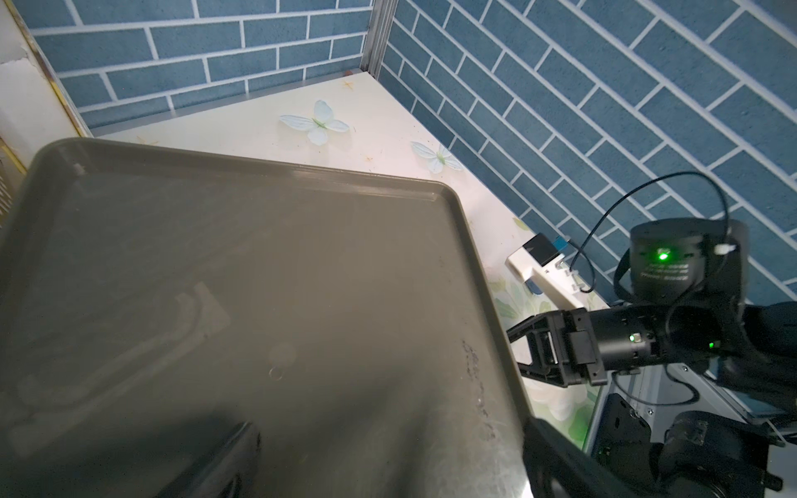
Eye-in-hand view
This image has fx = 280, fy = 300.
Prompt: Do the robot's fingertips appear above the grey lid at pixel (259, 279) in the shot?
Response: No.

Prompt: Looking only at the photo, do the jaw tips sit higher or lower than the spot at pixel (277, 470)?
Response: In the photo, the jaw tips appear higher than the spot at pixel (277, 470).

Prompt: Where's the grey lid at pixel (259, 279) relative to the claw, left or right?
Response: Left, as far as I can tell.

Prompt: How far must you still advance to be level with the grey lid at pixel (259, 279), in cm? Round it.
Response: Approx. 5 cm.

